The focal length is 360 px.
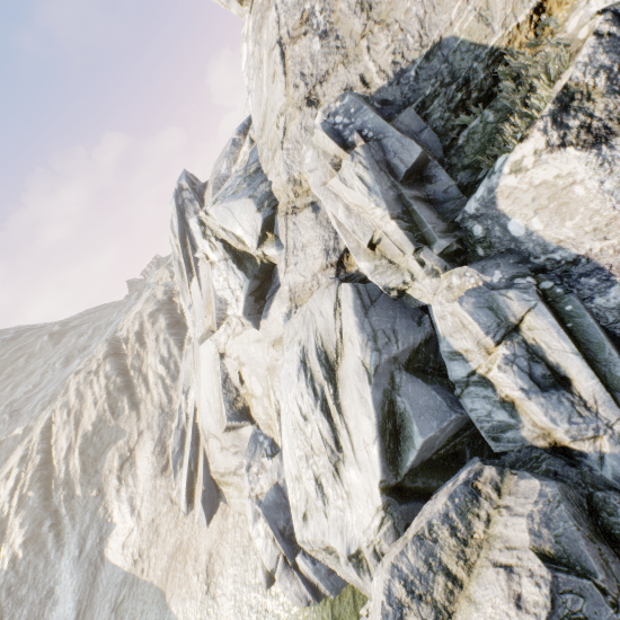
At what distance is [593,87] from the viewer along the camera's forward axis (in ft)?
14.8

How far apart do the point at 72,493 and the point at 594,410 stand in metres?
31.7

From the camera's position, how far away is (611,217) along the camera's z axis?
458 centimetres

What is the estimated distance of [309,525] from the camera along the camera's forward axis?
8.12m

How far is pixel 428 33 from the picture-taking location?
6636mm

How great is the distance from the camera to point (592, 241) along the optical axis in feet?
15.9

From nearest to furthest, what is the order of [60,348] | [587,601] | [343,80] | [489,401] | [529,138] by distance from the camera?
1. [587,601]
2. [529,138]
3. [489,401]
4. [343,80]
5. [60,348]

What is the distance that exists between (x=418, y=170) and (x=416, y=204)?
70 centimetres

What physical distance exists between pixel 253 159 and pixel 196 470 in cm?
1504

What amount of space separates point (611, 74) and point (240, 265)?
10.2m

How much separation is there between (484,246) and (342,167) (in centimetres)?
290

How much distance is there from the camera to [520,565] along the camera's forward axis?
12.8 ft

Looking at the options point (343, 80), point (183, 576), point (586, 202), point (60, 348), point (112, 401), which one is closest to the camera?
point (586, 202)

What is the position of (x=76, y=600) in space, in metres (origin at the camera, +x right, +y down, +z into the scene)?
(-12.36, 15.31, 19.81)

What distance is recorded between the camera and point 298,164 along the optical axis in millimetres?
9731

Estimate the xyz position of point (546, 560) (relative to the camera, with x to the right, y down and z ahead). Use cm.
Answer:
(239, 253, 370)

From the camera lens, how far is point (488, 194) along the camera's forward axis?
578 cm

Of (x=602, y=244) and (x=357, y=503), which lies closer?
(x=602, y=244)

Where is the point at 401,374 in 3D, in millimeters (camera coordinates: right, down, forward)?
(1679, 1179, 6614)

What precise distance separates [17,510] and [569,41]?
3920 centimetres

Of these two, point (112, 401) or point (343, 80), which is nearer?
point (343, 80)

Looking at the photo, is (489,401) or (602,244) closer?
(602,244)

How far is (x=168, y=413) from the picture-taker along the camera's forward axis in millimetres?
24834
